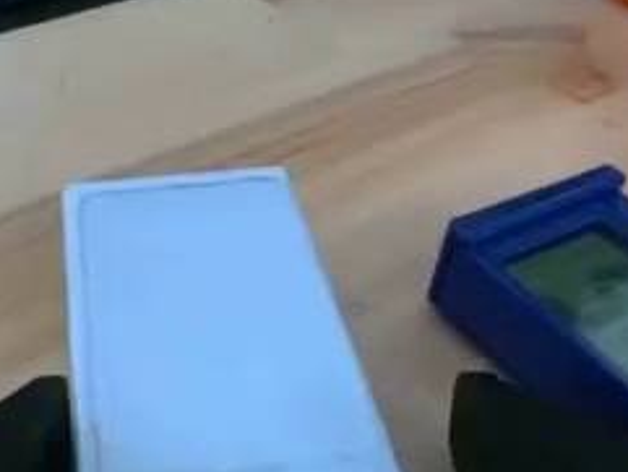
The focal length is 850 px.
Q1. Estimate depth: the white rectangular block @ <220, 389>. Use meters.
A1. 0.095 m.

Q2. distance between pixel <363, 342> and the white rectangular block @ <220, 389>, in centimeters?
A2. 3.6 cm.

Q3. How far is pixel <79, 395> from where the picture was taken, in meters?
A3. 0.093 m.

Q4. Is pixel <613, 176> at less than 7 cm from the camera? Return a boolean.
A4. False

